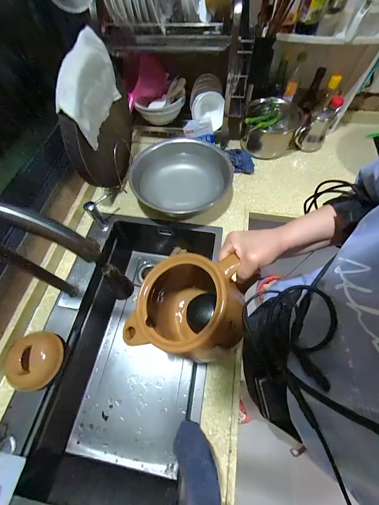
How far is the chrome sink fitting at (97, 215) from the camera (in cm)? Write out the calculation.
Opposite edges: (102, 195), (105, 231)
Physical size ~ 11.9 cm
Size in pixels = sqrt((105 - 102)**2 + (231 - 195)**2) = 36 px
Focal length ~ 210 px
Distance = focal length * physical size / size in pixels = 210 * 11.9 / 36 = 69.4 cm
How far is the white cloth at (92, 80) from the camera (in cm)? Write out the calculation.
Opposite edges: (87, 25), (96, 150)
Physical size ~ 31.0 cm
Size in pixels = sqrt((96 - 87)**2 + (150 - 25)**2) = 125 px
Distance = focal length * physical size / size in pixels = 210 * 31.0 / 125 = 52.1 cm
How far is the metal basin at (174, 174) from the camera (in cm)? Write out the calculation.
Opposite edges: (128, 178), (233, 178)
Physical size ~ 37.6 cm
Size in pixels = 233 - 128 = 105 px
Distance = focal length * physical size / size in pixels = 210 * 37.6 / 105 = 75.2 cm
